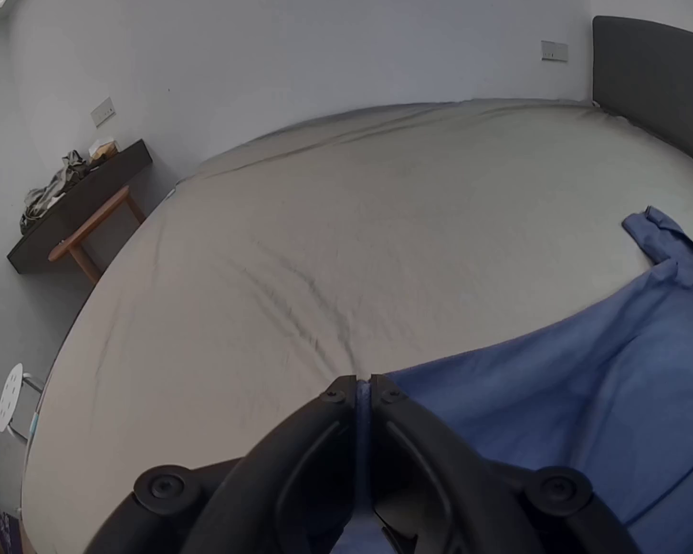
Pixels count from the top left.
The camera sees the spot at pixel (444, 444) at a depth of 6.4 centimetres.
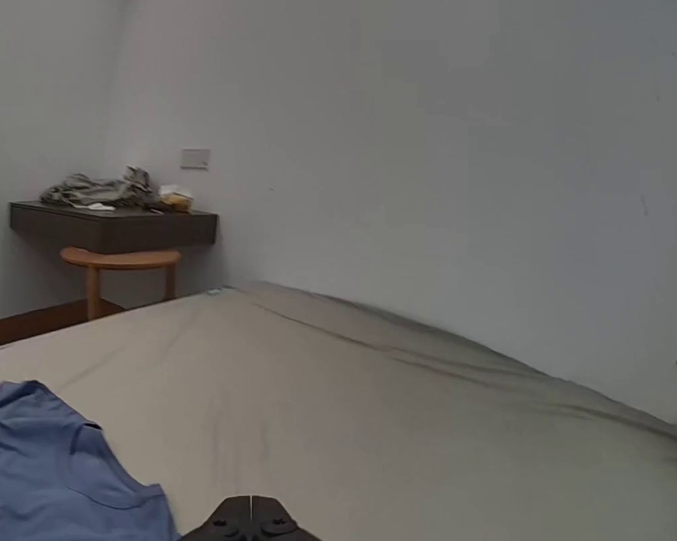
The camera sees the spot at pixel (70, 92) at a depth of 163.5 centimetres.
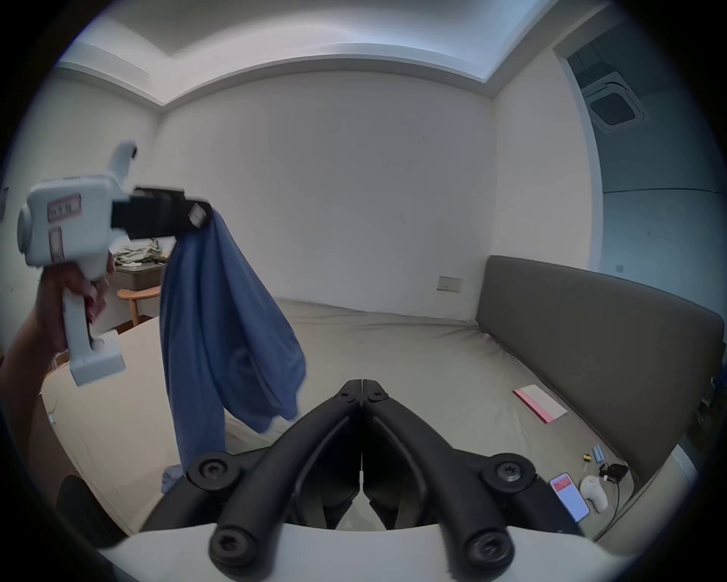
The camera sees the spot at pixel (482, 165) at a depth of 123.5 centimetres.
